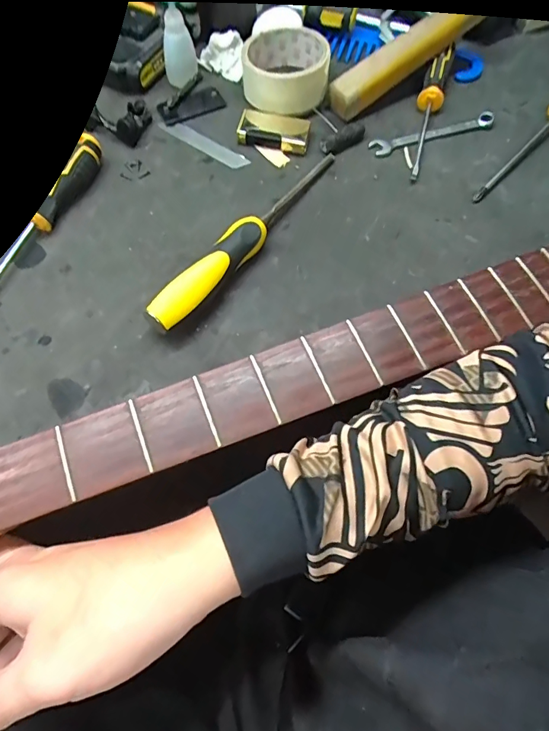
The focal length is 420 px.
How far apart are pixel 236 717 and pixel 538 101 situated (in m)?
0.679

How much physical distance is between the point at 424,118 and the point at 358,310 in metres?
0.246

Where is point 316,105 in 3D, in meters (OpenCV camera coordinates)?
(0.044, -0.274, 0.444)

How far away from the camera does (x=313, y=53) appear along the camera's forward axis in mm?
455

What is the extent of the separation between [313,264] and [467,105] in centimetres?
34.0

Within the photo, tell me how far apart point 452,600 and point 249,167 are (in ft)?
1.330

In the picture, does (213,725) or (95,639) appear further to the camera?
(213,725)

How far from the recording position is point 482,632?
0.247 meters

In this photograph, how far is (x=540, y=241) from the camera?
400 mm

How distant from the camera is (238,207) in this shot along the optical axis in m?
0.397

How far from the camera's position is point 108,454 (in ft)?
0.846

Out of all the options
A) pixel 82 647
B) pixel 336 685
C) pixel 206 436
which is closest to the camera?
pixel 82 647

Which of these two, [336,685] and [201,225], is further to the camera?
[201,225]

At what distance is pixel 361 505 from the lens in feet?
0.752

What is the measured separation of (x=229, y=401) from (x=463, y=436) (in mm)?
142

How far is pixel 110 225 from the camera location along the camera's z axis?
0.381m

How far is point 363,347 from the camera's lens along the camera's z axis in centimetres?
29.6

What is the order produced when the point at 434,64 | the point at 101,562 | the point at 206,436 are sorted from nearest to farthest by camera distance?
1. the point at 101,562
2. the point at 206,436
3. the point at 434,64

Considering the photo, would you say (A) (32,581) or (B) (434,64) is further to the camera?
(B) (434,64)

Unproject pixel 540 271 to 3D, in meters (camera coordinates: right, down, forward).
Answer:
(0.206, -0.073, 0.327)

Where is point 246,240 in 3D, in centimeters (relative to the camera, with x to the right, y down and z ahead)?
(-2.4, -10.5, 35.5)

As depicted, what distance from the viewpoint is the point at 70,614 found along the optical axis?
193mm

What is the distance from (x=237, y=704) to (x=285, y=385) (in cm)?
33.1
